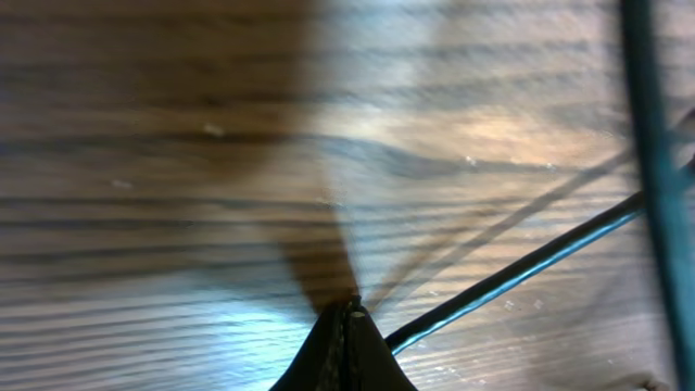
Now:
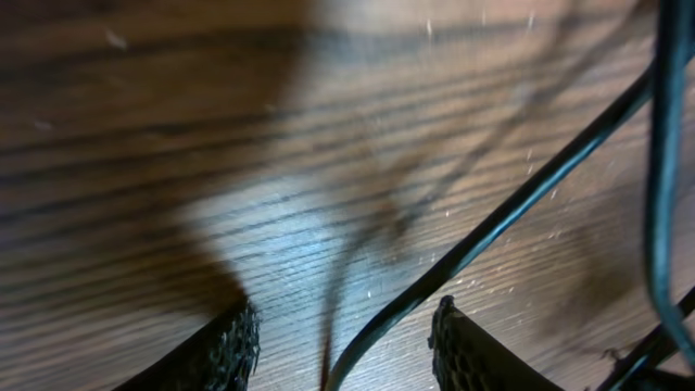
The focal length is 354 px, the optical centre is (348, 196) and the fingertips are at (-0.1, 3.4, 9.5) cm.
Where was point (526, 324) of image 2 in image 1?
out of view
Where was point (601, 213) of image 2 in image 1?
[573, 326]
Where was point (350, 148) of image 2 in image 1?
[378, 243]
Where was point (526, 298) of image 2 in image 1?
[493, 390]
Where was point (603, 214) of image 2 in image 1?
[574, 326]
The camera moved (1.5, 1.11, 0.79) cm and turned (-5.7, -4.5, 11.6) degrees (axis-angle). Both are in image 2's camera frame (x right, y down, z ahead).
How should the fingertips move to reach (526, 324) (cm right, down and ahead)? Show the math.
In image 1: out of view, so can't triangulate
Depth by eye ≈ 15.2 cm
Right of the camera = (x − centre x) × depth / focal length = (526 − 348) × 15.2 / 354 = 7.6 cm
Down from the camera = (y − centre y) × depth / focal length = (324 − 196) × 15.2 / 354 = 5.5 cm
From the fingertips = (right, down, depth) − fingertips = (7.6, 5.5, 15.2) − (-0.1, 3.4, 9.5) = (7.7, 2.1, 5.7) cm
Would the fingertips close on that exact spot? no
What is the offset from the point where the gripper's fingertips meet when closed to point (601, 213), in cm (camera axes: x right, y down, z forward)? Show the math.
In image 1: (573, 326)
Lens distortion: small
Corrected for the turn = (573, 326) rotated by (5.7, 4.5, -11.6) degrees = (627, 242)
Disparity in y = 242 − 213 = 29 px
Pixels from centre = 242 − 196 = 46 px
Depth = (focal length × move down − pixels from centre × move ahead) / disparity = (354 × 1.11 − 46 × 0.79) / 29 = (392.94 − 36.34) / 29 = 356.6 / 29 = 12.3 cm
Right of the camera = (x − centre x) × depth / focal length = (601 − 348) × 12.3 / 354 = 8.8 cm
Down from the camera = (y − centre y) × depth / focal length = (213 − 196) × 12.3 / 354 = 0.6 cm
From the fingertips = (right, down, depth) − fingertips = (8.8, 0.6, 12.3) − (-0.1, 3.4, 9.5) = (8.9, -2.8, 2.8) cm
Would the fingertips close on that exact spot? no
